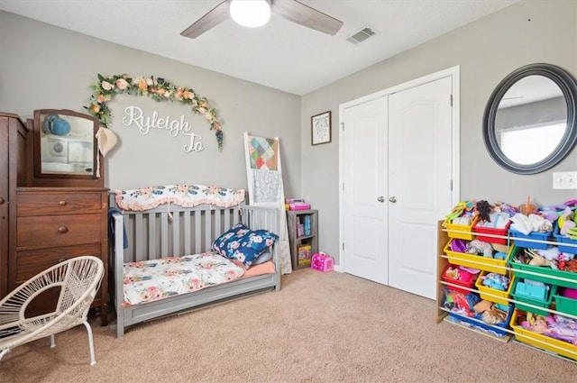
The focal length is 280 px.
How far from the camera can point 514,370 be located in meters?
1.58

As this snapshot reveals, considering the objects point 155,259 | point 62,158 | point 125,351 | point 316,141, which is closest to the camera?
point 125,351

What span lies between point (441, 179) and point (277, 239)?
5.33ft

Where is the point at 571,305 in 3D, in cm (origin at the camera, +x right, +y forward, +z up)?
(164, 162, -66)

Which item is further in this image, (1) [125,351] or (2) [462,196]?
(2) [462,196]

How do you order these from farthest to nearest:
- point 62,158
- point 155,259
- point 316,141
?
point 316,141 → point 155,259 → point 62,158

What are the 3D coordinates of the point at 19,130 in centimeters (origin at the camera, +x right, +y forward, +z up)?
(-189, 196, 43)

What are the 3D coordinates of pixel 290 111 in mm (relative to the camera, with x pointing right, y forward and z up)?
(32, 4008, 1150)

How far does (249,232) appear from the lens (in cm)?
286

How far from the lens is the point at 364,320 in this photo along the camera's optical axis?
2201mm

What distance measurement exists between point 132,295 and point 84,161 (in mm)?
1306

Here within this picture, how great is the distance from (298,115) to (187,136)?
5.60 feet

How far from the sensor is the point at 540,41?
6.57ft

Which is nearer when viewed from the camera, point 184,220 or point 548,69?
point 548,69

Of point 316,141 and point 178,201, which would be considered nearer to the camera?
point 178,201

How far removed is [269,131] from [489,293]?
2895 mm

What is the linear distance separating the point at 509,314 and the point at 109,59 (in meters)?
3.85

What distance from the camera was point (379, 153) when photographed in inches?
121

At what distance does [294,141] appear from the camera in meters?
4.04

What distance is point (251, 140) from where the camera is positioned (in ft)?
11.6

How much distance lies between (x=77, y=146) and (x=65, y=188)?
26.2 inches

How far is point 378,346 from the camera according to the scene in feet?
6.02

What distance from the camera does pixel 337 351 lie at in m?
1.77
